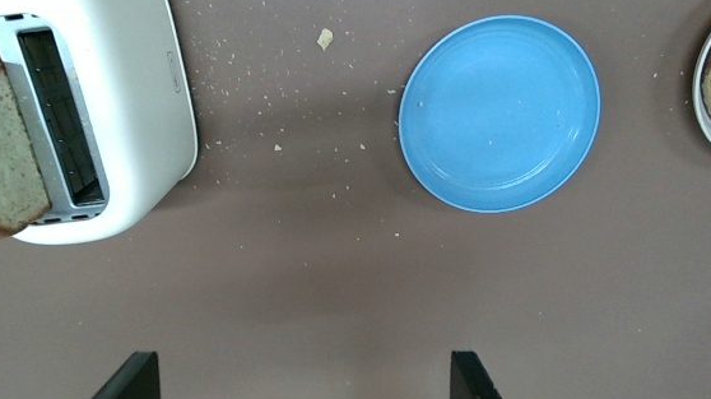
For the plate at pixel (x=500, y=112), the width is 0.20 metres.
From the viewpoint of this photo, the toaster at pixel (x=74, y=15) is 0.32 metres away.
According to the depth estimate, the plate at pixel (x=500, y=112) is 0.50 metres from the camera.
